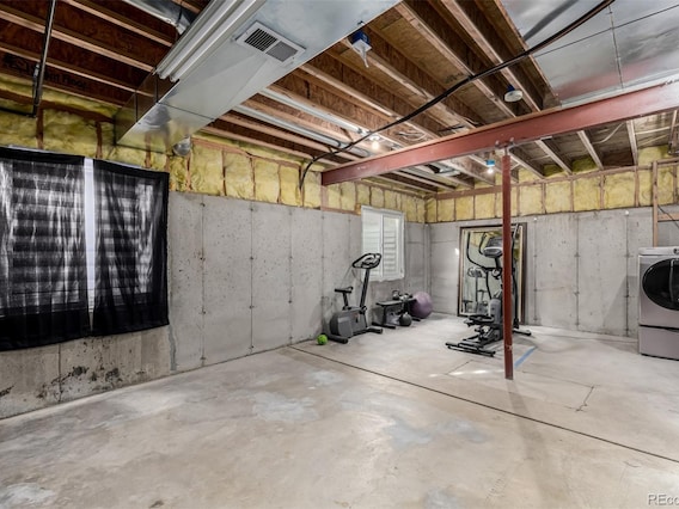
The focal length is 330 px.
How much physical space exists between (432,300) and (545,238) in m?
2.69

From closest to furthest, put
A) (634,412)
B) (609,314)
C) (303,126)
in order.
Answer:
(634,412), (303,126), (609,314)

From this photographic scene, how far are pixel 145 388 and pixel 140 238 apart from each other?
1.59 m

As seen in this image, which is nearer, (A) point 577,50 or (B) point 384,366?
(A) point 577,50

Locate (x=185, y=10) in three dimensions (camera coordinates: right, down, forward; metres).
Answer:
(-0.88, -1.40, 1.93)

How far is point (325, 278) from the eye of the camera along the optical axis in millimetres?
5623

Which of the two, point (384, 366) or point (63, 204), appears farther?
point (384, 366)

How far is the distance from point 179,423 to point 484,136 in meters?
4.01

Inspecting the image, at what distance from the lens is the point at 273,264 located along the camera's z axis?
4891 mm

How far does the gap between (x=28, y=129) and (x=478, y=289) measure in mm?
7641

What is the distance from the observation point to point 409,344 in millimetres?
5105

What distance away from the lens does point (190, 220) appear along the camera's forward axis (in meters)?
4.07

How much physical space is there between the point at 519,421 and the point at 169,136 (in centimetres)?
409

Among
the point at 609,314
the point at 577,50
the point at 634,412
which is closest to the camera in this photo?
the point at 577,50

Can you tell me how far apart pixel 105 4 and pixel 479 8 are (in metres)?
2.45

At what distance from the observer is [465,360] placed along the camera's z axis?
14.2 ft

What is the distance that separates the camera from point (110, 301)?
3456mm

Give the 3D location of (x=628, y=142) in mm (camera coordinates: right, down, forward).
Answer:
(4437, -1715, 5098)

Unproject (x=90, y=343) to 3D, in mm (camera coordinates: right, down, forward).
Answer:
(-2495, 893, 3369)

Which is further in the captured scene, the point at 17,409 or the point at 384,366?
the point at 384,366

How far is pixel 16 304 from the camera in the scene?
115 inches

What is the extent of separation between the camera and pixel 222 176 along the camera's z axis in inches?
172

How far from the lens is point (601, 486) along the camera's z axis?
1.93 meters
